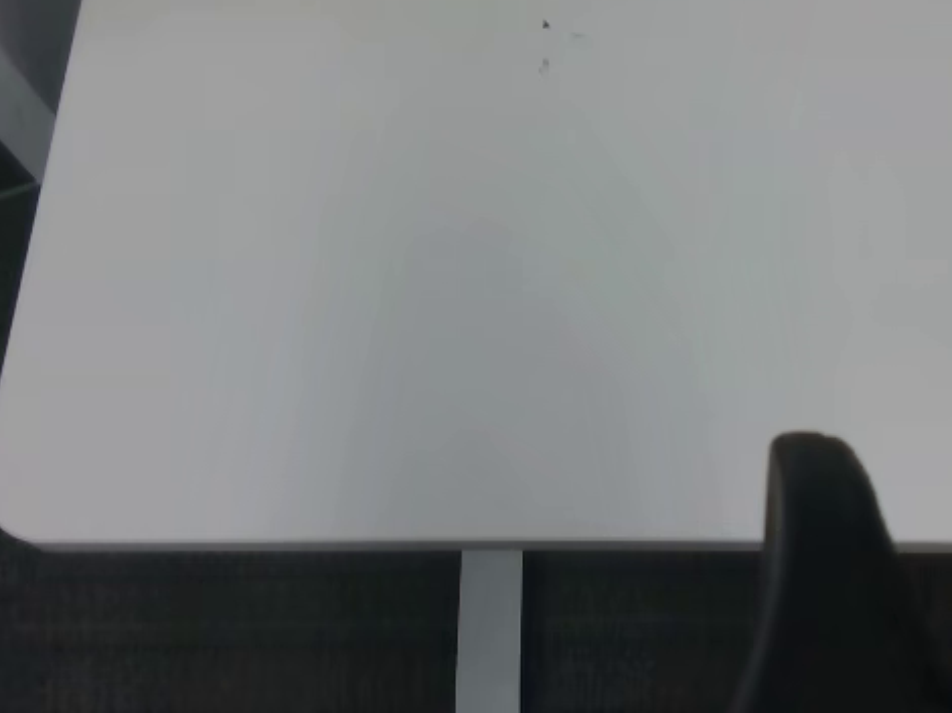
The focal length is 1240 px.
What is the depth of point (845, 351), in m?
0.507
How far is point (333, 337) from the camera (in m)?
0.521
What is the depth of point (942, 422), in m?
0.493
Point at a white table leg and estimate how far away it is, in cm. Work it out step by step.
Position in the image: (489, 661)
Opposite edges: (458, 631), (519, 631)
Span in the image = 519 - 458 = 61 px
Physical span ≈ 6.2 cm
Distance = focal length × physical span / span in the image = 1240 × 6.2 / 61 = 126.0 cm
